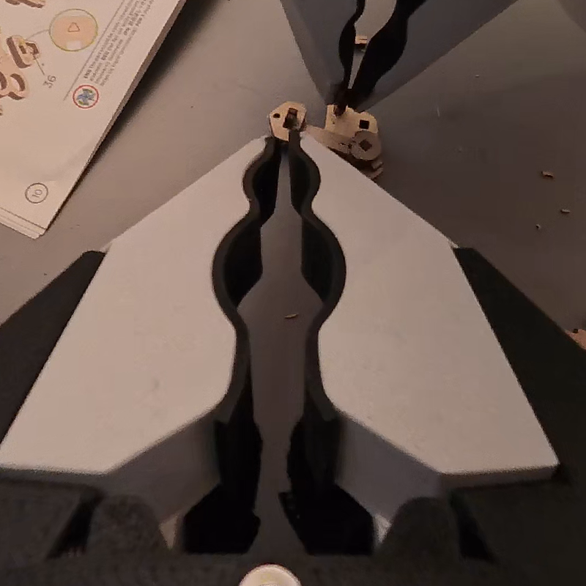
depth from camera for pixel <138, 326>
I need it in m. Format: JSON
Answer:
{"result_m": 0.084}
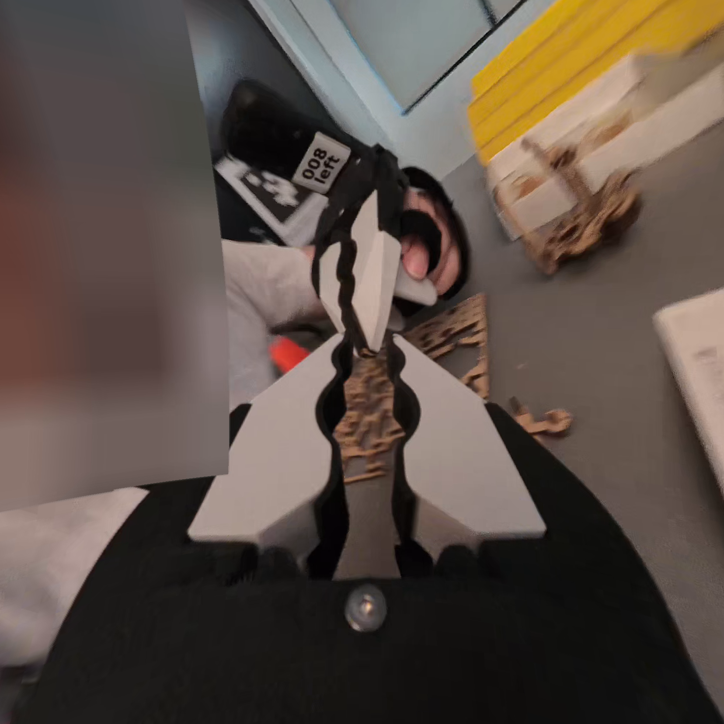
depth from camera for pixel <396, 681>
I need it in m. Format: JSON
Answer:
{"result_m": 0.043}
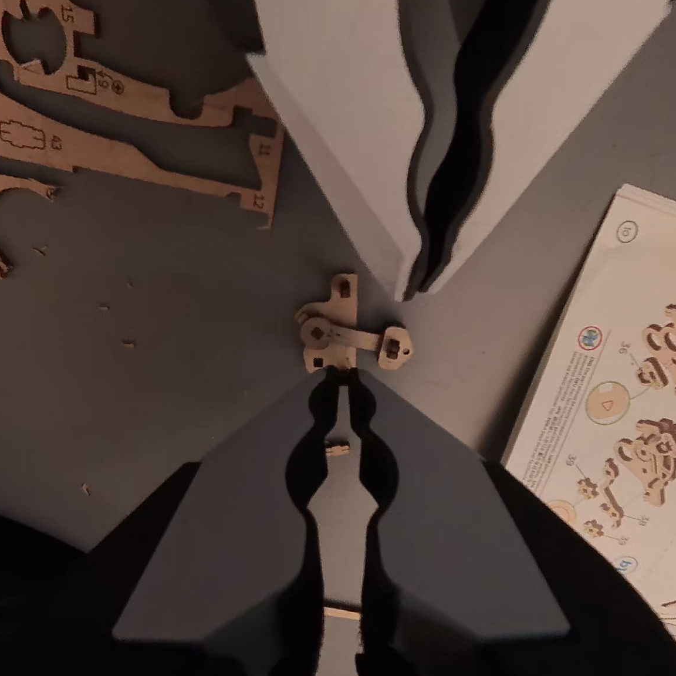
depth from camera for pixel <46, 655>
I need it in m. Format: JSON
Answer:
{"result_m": 0.057}
